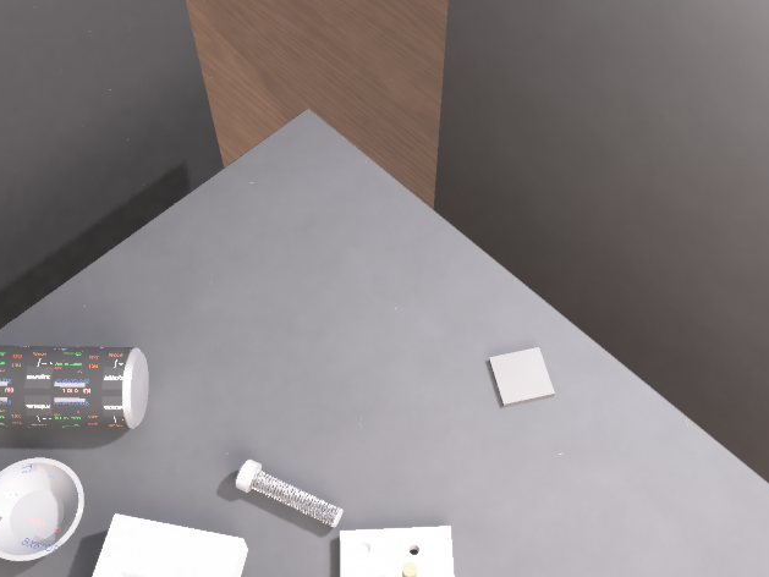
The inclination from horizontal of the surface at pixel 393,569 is 0°.
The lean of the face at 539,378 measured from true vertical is 90°.
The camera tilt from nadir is 31°.
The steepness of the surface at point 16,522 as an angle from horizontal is 1°.
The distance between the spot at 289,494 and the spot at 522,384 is 21.8 centimeters.
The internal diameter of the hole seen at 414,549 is 0.8 centimeters.
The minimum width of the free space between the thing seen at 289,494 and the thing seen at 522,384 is 16.3 centimeters.
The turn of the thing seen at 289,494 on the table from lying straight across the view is 26°.
